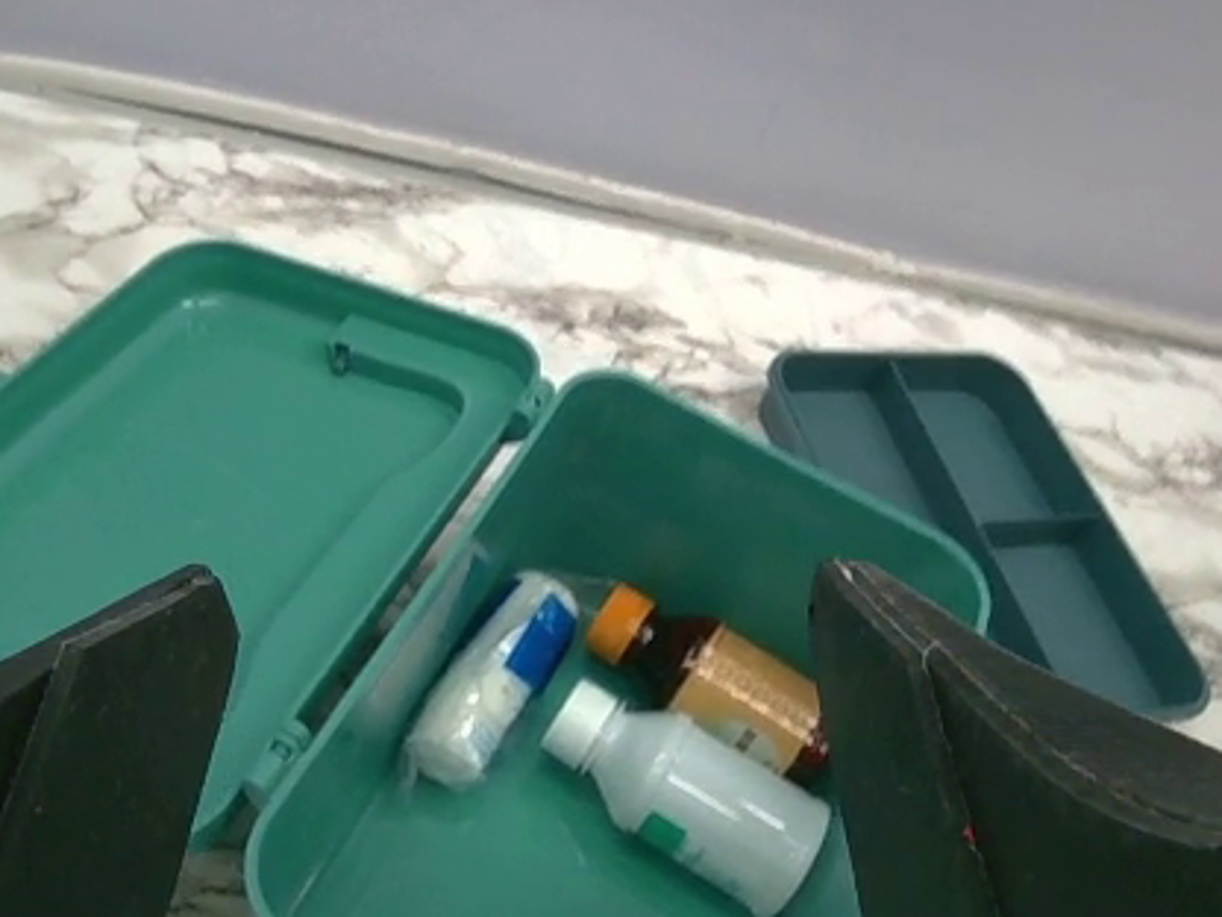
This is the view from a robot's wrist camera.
[request] To pick up the white bottle at x=703, y=803, how wide is it across in mm? Leave out the unit.
[reply] 41
[request] How far is the white bottle at x=703, y=803 from me, looking through this camera in mm? Leave out the unit.
[reply] 388
[request] Quick question, how long is the white bottle at x=703, y=803 in mm? Leave out the unit.
[reply] 98
[request] What's the range from the camera to the brown bottle at x=703, y=671 in mm? Leave out the unit.
[reply] 422
